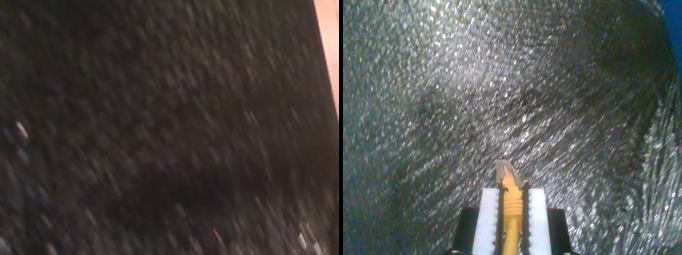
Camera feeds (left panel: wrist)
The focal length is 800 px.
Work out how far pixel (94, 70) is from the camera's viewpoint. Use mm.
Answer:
371 mm
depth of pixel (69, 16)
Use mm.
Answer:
382 mm
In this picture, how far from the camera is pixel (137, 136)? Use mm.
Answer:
360 mm
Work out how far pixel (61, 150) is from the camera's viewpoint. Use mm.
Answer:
340 mm
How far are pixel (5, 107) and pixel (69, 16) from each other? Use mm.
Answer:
62 mm
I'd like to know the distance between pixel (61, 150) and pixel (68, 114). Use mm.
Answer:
20 mm
